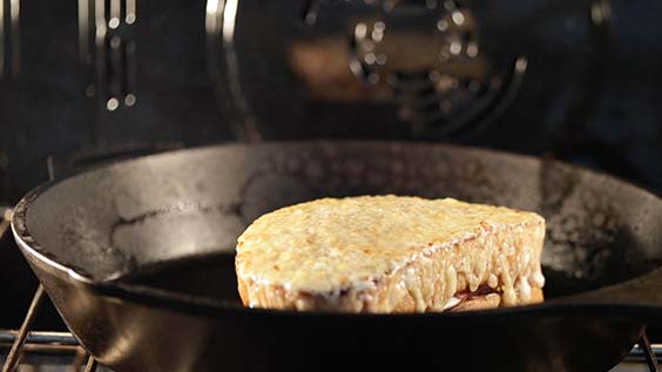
the croque monsieur sandwich seen at column 391, row 257 length ... 12.8 centimetres
the skillet rim seen at column 236, row 308 ↔ the croque monsieur sandwich seen at column 391, row 257 distance ... 10.2 centimetres
viewer distance to the croque monsieur sandwich seen at column 391, row 257 ... 60.2 centimetres
